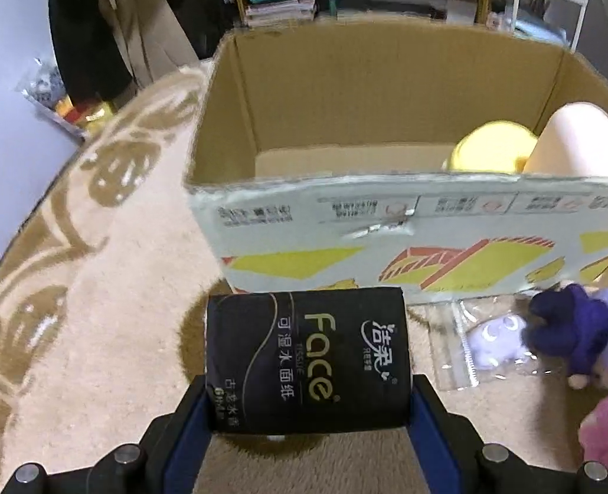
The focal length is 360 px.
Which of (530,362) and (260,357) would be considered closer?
(260,357)

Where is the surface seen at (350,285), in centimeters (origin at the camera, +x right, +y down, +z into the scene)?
(2.3, 1.9, 17.9)

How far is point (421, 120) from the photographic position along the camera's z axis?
0.26 meters

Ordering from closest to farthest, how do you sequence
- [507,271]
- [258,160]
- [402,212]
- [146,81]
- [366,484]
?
[402,212] → [366,484] → [507,271] → [258,160] → [146,81]

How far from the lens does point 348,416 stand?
9.7 cm

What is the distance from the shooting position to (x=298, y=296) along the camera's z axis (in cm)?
11.1

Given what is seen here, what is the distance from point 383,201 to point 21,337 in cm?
29.7

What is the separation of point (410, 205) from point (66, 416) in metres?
0.24

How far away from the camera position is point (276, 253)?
0.15 meters

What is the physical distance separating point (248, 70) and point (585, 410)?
0.30 meters

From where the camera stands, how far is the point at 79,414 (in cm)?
18.3

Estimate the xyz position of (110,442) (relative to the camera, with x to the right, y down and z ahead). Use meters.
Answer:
(-0.117, 0.113, 0.171)

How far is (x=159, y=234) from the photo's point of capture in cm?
26.5

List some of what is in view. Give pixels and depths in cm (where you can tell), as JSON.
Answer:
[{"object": "black tissue pack", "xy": [307, 360], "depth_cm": 10.3}, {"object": "yellow soft toy", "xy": [493, 147], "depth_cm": 20.7}, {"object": "open cardboard box", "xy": [434, 232], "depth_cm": 14.3}, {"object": "clear plastic bag", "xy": [481, 346]}]

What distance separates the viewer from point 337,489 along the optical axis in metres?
0.15

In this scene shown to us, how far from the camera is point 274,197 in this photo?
121 millimetres

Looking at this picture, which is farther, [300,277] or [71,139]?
[71,139]

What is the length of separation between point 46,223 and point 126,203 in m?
0.11
